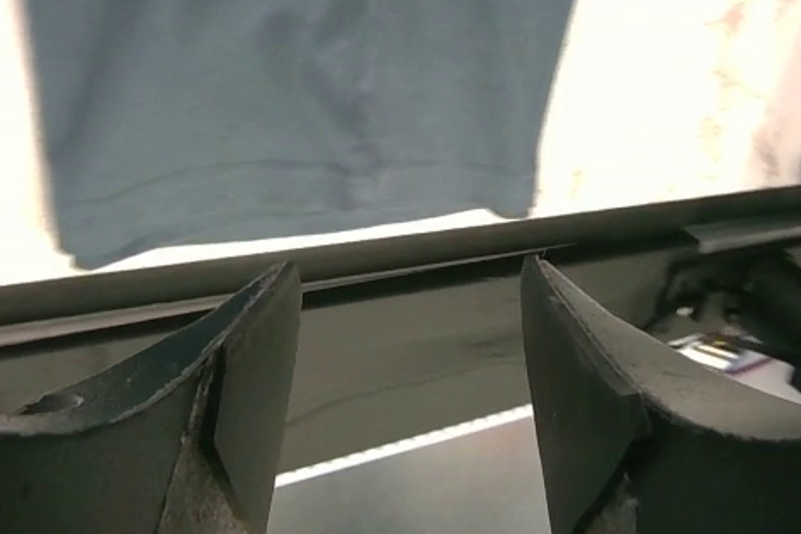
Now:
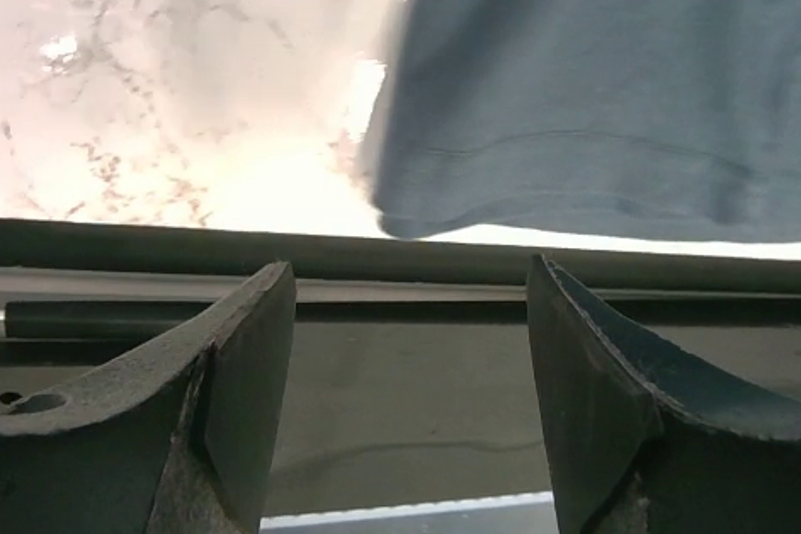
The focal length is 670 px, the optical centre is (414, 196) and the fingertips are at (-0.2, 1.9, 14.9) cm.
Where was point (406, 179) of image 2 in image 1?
[68, 226]
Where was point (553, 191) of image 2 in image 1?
[212, 212]
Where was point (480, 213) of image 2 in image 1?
[152, 240]
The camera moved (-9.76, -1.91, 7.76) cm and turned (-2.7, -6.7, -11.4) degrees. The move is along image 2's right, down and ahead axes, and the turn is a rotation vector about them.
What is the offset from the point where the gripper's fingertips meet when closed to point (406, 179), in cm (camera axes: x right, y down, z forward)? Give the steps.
Same point in image 1: (68, 226)
Lens distortion: small
Without the rotation = (68, 226) rotated by (2.7, 6.7, 11.4) degrees = (165, 136)
Disparity in x = 165 - 406 = -241 px
Pixels from centre = 165 - 414 = -249 px
Depth = (focal length · move right - pixels from centre · move ahead) / disparity = (670 · (-9.76) - (-249) · 7.76) / (-241) = (-6539.2 - (-1932.24)) / (-241) = -4606.96 / (-241) = 19.1 cm
Right of the camera = (x - centre x) · depth / focal length = (406 - 414) · 19.1 / 670 = -0.2 cm
Down from the camera = (y - centre y) · depth / focal length = (179 - 196) · 19.1 / 670 = -0.5 cm
From the fingertips = (right, down, depth) - fingertips = (-0.2, -0.5, 19.1) - (-0.2, 1.9, 14.9) = (0.0, -2.4, 4.2) cm
Is that point where the fingertips would close? no
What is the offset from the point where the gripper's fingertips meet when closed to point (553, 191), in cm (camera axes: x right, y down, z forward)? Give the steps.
Same point in image 1: (212, 212)
Lens distortion: small
Without the rotation = (212, 212) rotated by (2.7, 6.7, 11.4) degrees = (298, 149)
Disparity in x = 298 - 553 = -255 px
Pixels from centre = 298 - 414 = -116 px
Depth = (focal length · move right - pixels from centre · move ahead) / disparity = (670 · (-9.76) - (-116) · 7.76) / (-255) = (-6539.2 - (-900.16)) / (-255) = -5639.04 / (-255) = 22.1 cm
Right of the camera = (x - centre x) · depth / focal length = (553 - 414) · 22.1 / 670 = 4.6 cm
Down from the camera = (y - centre y) · depth / focal length = (191 - 196) · 22.1 / 670 = -0.2 cm
From the fingertips = (right, down, depth) - fingertips = (4.6, -0.2, 22.1) - (-0.2, 1.9, 14.9) = (4.8, -2.1, 7.2) cm
Is that point where the fingertips would close? no
